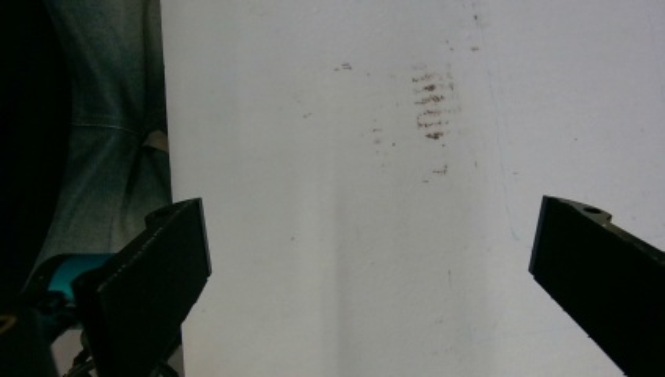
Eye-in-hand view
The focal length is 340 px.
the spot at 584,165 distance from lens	326 millimetres
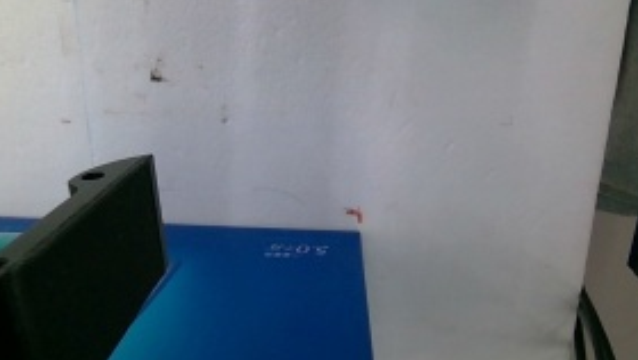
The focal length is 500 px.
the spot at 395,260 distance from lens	301 millimetres
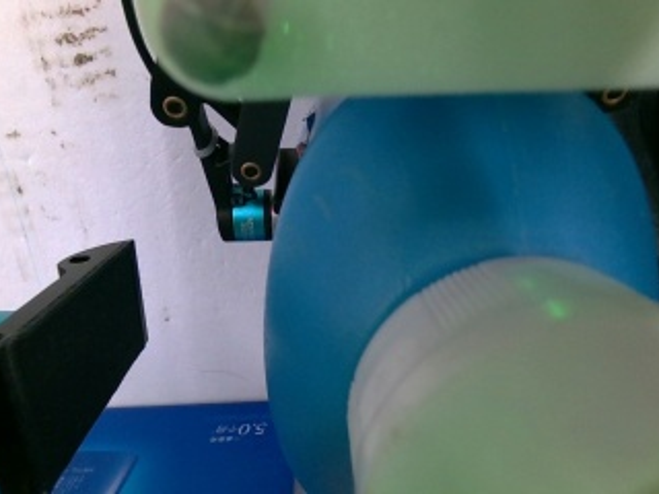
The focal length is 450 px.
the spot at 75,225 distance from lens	263 millimetres
